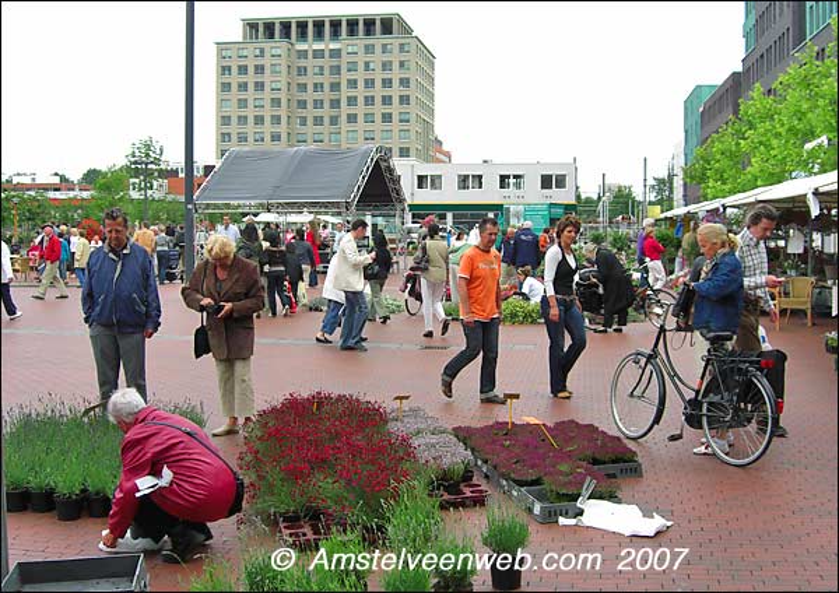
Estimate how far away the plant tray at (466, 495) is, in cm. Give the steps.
Endpoints: (438, 497), (489, 492)
Physical size ~ 34.1 cm
Size in the image = sqrt((489 - 438)**2 + (497 - 492)**2) = 51 px
Focal length ~ 1020 px
Depth = focal length * physical size / size in the image = 1020 * 34.1 / 51 = 682.0 cm
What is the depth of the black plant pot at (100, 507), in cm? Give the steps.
Endpoints: (99, 493), (99, 518)
Physical size ~ 15.9 cm
Size in the image = 518 - 493 = 25 px
Depth = focal length * physical size / size in the image = 1020 * 15.9 / 25 = 648.7 cm
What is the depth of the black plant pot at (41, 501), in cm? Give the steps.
Endpoints: (29, 501), (54, 501)
Physical size ~ 16.5 cm
Size in the image = 54 - 29 = 25 px
Depth = focal length * physical size / size in the image = 1020 * 16.5 / 25 = 673.2 cm
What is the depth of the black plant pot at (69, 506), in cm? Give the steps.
Endpoints: (55, 508), (83, 508)
Physical size ~ 17.9 cm
Size in the image = 83 - 55 = 28 px
Depth = focal length * physical size / size in the image = 1020 * 17.9 / 28 = 652.1 cm
